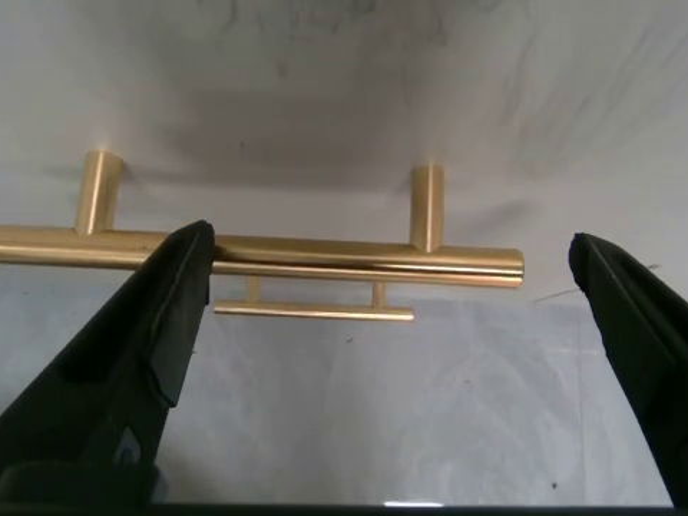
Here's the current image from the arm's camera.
| the point at column 283, row 333 distance from lens | 57 cm |
| the point at column 264, row 351 to the point at column 413, row 370 dist | 18 cm |
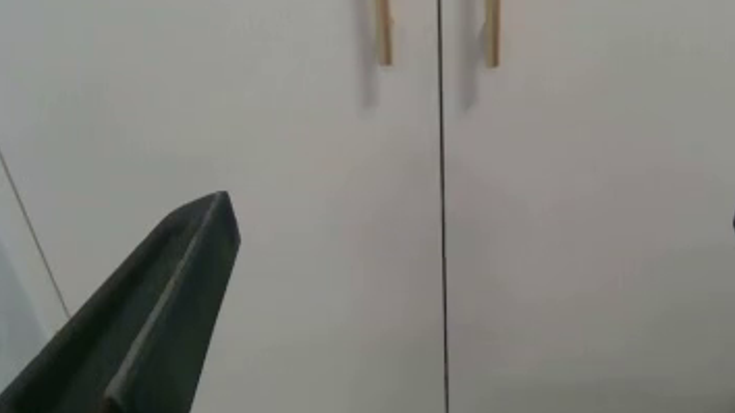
| the point at column 320, row 9 distance from lens | 55 cm |
| the point at column 189, row 158 to the point at column 455, row 88 dist | 25 cm |
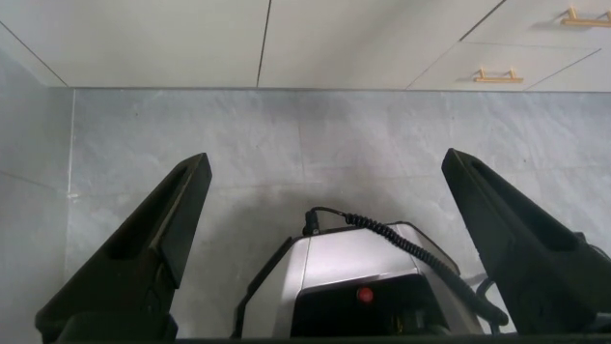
| the point at column 427, row 208 distance from lens | 91 cm |
| the point at column 517, row 148 to the point at column 509, row 122 dist | 9 cm |
